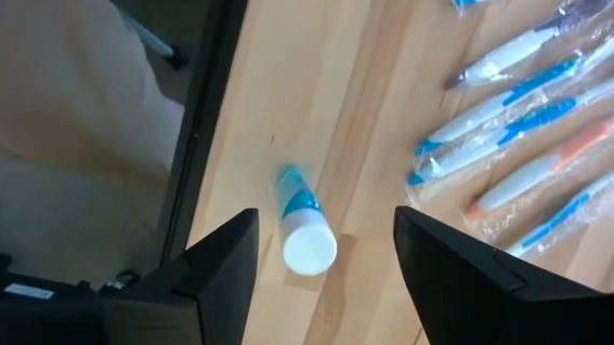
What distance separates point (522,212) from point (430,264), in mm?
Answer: 206
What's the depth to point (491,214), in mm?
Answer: 242
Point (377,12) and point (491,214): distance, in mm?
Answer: 154
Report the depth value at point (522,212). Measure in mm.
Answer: 250
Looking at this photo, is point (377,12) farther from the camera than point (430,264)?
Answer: yes
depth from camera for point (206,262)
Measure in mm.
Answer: 69
